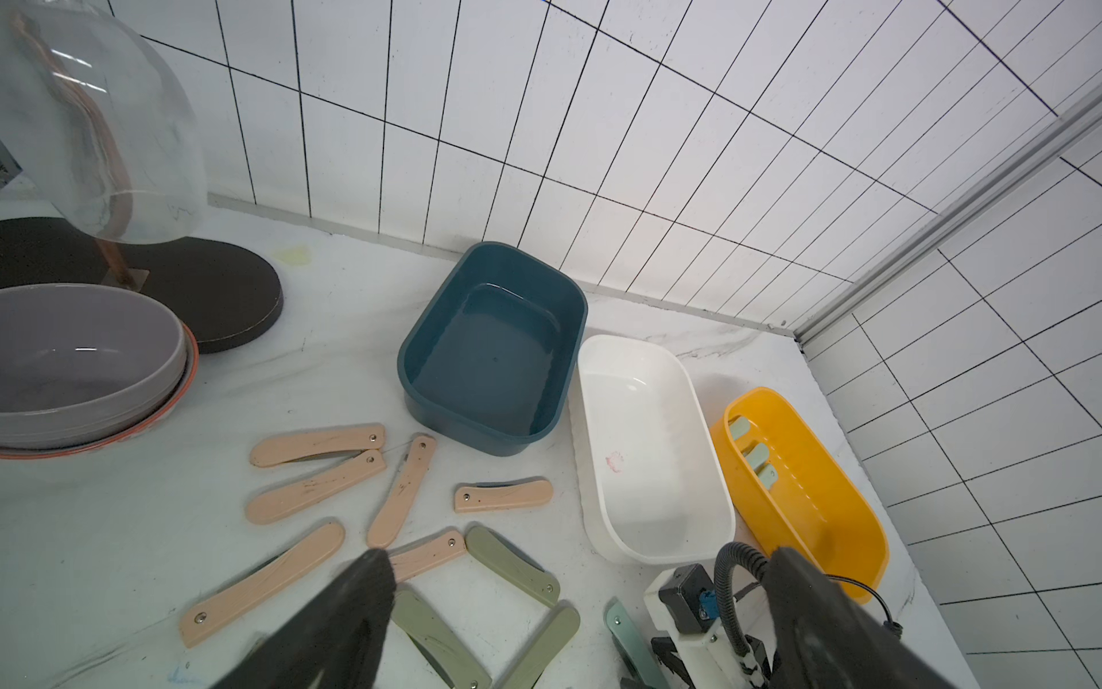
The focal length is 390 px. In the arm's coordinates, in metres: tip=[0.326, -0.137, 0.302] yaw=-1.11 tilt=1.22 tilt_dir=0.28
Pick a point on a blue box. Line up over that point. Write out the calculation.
Blue box: pixel (495, 352)
Where the gripper would land: (408, 656)
Gap right in the picture ≈ 0.029 m
Gap up in the picture ≈ 0.279 m
Picture right, in the arm's axes = (cos(yaw), sin(yaw)) = (cos(-1.11), sin(-1.11)) = (0.445, -0.896)
Picture up, in the arm's axes = (-sin(yaw), cos(yaw)) = (0.896, 0.445)
Move = gap right · picture right + gap up · picture up = 0.029 · (0.445, -0.896) + 0.279 · (0.896, 0.445) = (0.263, 0.098) m
New position = tip + move = (0.326, -0.137) + (0.263, 0.098) = (0.589, -0.039) m
Distance to move = √(0.263² + 0.098²) = 0.281 m
Lined up before the move (within 0.02 m)? 0.281 ≥ 0.02, so no
